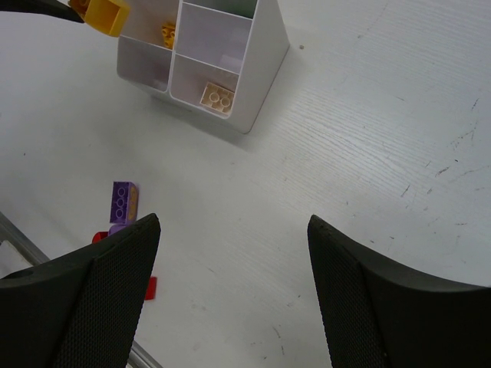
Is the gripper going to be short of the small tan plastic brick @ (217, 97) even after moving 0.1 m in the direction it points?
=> yes
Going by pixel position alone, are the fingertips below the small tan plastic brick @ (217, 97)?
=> yes
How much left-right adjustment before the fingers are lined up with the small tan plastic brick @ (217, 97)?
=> 3.4 cm to the left
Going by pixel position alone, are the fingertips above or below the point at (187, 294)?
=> above
